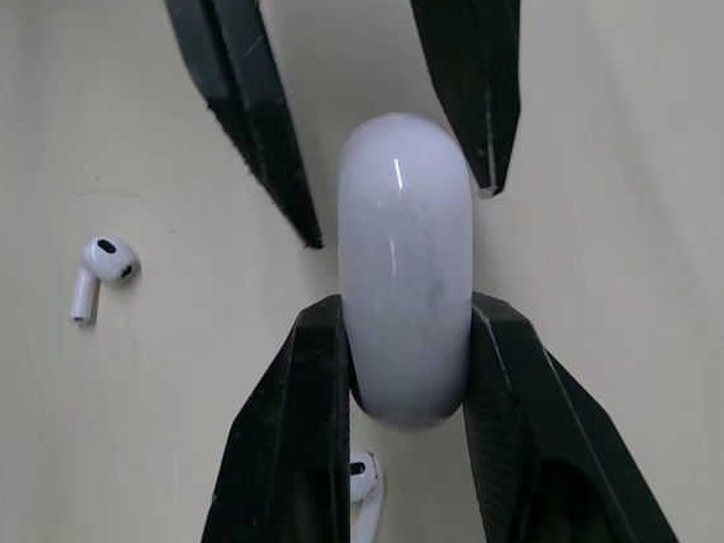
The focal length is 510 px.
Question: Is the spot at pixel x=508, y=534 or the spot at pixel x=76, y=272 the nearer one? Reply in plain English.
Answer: For the spot at pixel x=508, y=534 versus the spot at pixel x=76, y=272, closer to the camera is the spot at pixel x=508, y=534.

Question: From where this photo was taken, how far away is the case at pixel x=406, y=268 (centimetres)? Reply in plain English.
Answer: The z-distance from the camera to the case at pixel x=406, y=268 is 7.4 cm.

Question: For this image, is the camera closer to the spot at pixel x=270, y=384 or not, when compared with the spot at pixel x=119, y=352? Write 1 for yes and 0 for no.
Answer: 1

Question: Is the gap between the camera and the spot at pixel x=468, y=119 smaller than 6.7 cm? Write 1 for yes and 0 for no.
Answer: 0

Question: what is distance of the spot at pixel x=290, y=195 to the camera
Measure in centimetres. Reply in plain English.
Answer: The estimated depth of the spot at pixel x=290, y=195 from the camera is 8.9 cm.

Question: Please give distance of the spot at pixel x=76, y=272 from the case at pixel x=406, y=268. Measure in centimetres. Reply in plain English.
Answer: The distance from the spot at pixel x=76, y=272 to the case at pixel x=406, y=268 is 14.8 cm.

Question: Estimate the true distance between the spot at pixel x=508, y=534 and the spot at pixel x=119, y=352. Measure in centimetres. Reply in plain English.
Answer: Going straight from the spot at pixel x=508, y=534 to the spot at pixel x=119, y=352 covers 14.5 cm.

